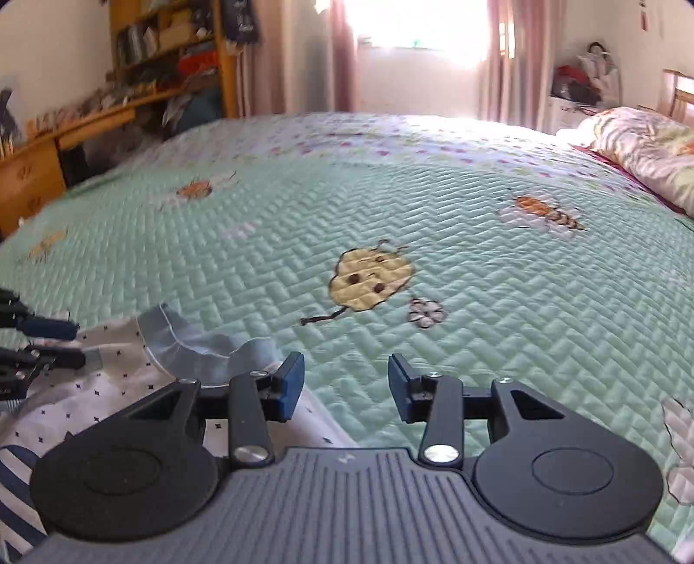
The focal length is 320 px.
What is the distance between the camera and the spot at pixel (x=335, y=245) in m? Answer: 0.33
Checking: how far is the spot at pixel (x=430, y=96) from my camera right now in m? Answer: 1.89
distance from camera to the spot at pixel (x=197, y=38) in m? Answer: 1.48
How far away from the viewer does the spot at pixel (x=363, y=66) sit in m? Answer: 1.84
